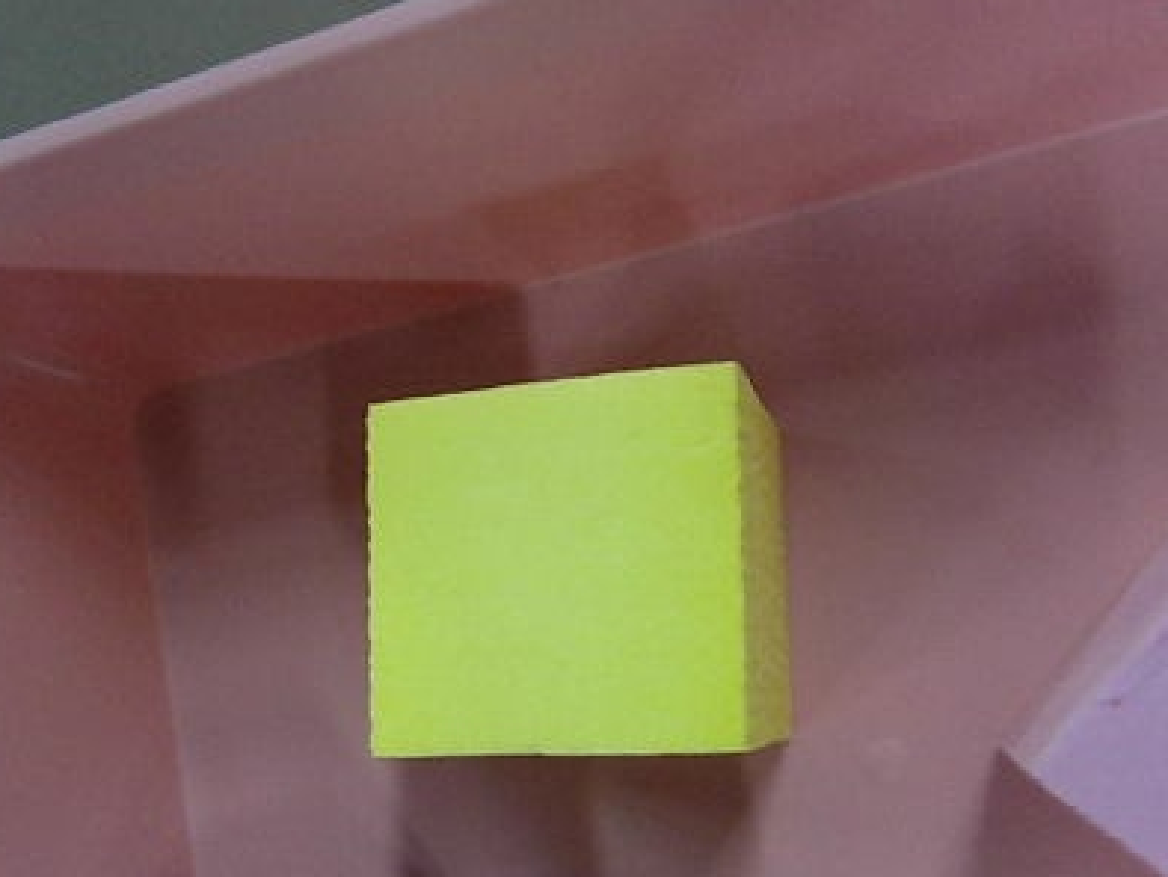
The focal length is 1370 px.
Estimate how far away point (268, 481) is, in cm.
30.3
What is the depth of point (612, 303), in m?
0.283
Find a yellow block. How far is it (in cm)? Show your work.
Position in the image: (576, 537)
Opposite edges: (571, 381), (581, 754)
Size in the image = sqrt((581 - 571)^2 + (754 - 381)^2) = 373 px
Real size ≈ 6.0 cm
Depth = focal length * real size / size in the image = 1370 * 6.0 / 373 = 22.0 cm
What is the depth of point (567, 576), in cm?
22.0
